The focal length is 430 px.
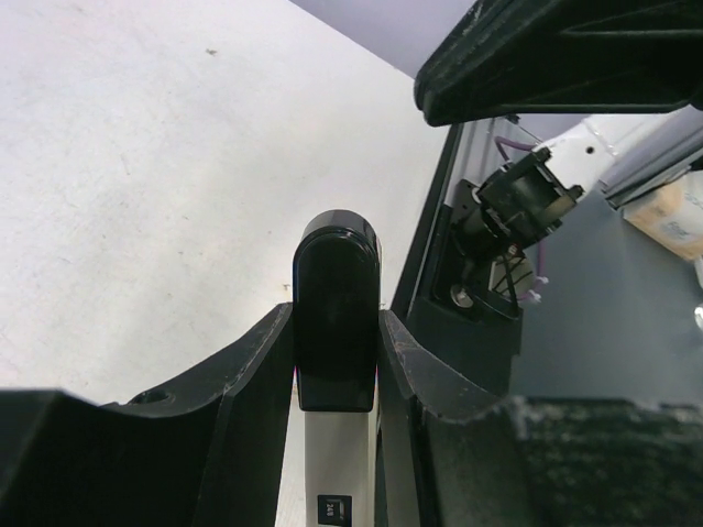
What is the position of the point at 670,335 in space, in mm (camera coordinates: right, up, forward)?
(468, -105, 628)

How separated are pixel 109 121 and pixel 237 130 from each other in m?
0.126

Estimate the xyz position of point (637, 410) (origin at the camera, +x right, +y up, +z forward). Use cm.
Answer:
(2.2, -1.1, 3.3)

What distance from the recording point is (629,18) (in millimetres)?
109

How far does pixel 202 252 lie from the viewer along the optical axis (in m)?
0.402

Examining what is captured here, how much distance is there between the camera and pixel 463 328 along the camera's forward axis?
18.96 inches

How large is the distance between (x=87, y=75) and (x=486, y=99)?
0.468 metres

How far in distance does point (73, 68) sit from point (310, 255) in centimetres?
45.2

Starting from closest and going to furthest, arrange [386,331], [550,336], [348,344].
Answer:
[386,331] < [348,344] < [550,336]

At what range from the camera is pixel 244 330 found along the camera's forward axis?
1.259 ft

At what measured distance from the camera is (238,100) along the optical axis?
504mm

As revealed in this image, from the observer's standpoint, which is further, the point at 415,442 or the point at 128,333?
the point at 128,333

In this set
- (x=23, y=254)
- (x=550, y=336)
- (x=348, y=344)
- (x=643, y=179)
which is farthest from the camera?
(x=643, y=179)

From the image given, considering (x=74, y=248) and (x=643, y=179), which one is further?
(x=643, y=179)

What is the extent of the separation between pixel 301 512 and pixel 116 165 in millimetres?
350

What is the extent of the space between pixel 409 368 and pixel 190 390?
43 millimetres

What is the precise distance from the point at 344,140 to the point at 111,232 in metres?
0.291

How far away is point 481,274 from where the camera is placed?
0.511 meters

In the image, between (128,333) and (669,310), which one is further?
(669,310)

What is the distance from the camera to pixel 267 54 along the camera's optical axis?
0.560m

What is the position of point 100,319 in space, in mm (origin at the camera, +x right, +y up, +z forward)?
(-201, -45, 342)

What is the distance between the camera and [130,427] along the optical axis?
0.043 meters

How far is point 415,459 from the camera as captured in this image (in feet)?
0.208
